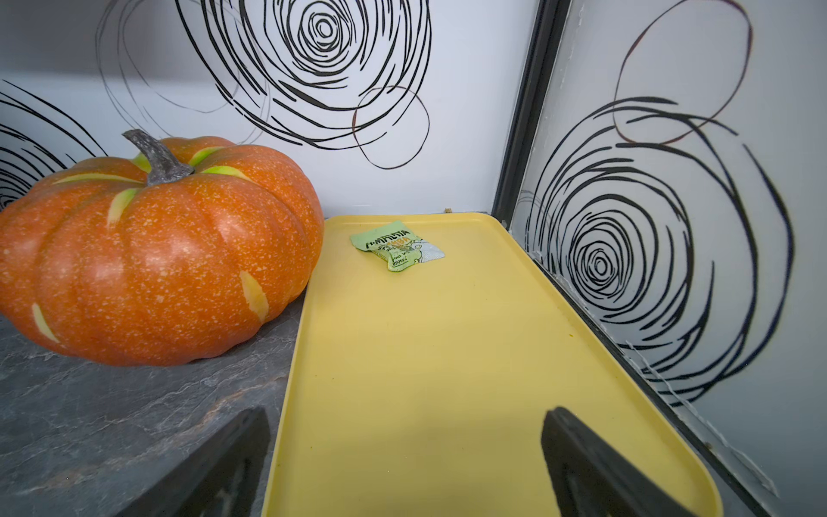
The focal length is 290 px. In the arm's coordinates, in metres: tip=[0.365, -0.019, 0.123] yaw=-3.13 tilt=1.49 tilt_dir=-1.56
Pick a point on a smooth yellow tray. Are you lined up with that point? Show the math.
Smooth yellow tray: pixel (440, 352)
Spot straight below the gripper: below the image
Offset right in the image ≈ 0.030 m
Offset up in the image ≈ 0.124 m
Image right, in the arm's axes = (cos(yaw), sin(yaw)) = (cos(-3.13), sin(-3.13)) = (-1.000, -0.012)
Image up, in the arm's axes = (-sin(yaw), cos(yaw)) = (0.012, -1.000)
Move = offset right × image right + offset up × image up = 0.030 × (-1.000, -0.012) + 0.124 × (0.012, -1.000) = (-0.029, -0.124) m
New position = tip + move = (0.365, -0.019) + (-0.029, -0.124) = (0.336, -0.143) m
Distance to move = √((-0.029)² + (-0.124)²) = 0.127 m
Lined up (within 0.02 m)? 0.127 ≥ 0.02, so no
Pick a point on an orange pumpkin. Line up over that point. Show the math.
Orange pumpkin: pixel (150, 266)
Spot straight below the gripper: below the image
Offset right in the image ≈ -0.154 m
Offset up in the image ≈ 0.089 m
Image right, in the arm's axes = (cos(yaw), sin(yaw)) = (cos(-3.13), sin(-3.13)) = (-1.000, -0.012)
Image up, in the arm's axes = (-sin(yaw), cos(yaw)) = (0.012, -1.000)
Move = offset right × image right + offset up × image up = -0.154 × (-1.000, -0.012) + 0.089 × (0.012, -1.000) = (0.155, -0.087) m
New position = tip + move = (0.365, -0.019) + (0.155, -0.087) = (0.520, -0.106) m
Distance to move = √(0.155² + (-0.087)²) = 0.178 m
Lined up already (within 0.02 m)? 0.178 ≥ 0.02, so no
